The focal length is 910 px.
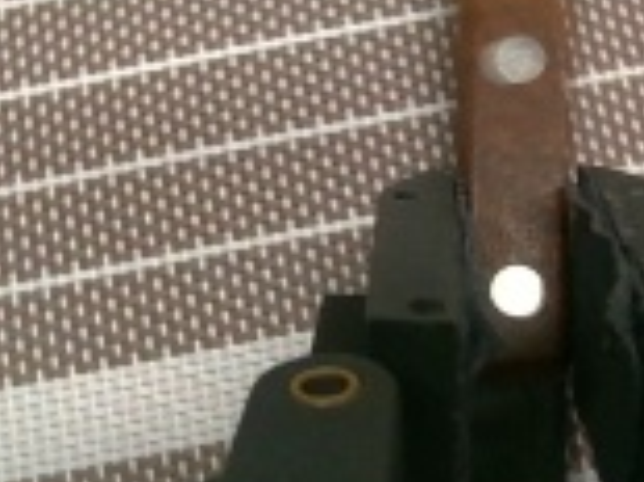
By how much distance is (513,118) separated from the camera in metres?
0.094

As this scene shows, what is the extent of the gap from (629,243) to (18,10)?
89 millimetres

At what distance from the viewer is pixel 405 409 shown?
0.075 m

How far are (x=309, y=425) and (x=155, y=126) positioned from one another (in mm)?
64

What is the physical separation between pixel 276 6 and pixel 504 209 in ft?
0.156

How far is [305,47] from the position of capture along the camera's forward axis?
12.0cm

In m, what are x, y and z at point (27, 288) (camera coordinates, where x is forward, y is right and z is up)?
(0.119, -0.037, -0.006)

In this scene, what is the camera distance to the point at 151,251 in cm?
11.7

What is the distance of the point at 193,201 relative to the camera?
11.8 cm

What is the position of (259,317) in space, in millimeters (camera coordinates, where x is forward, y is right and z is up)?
(114, -7, -10)

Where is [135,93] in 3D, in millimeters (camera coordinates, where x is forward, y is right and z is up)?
(122, -24, 19)

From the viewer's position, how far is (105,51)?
0.406ft

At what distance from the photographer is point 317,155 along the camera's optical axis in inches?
4.60

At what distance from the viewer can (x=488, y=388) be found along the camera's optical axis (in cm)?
9.0

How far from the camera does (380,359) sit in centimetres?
7.4

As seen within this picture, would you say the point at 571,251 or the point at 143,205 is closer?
the point at 571,251

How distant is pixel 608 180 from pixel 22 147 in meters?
0.076

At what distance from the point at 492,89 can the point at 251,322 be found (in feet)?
0.138

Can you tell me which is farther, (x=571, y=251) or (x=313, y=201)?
(x=313, y=201)

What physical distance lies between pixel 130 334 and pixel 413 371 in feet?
0.169
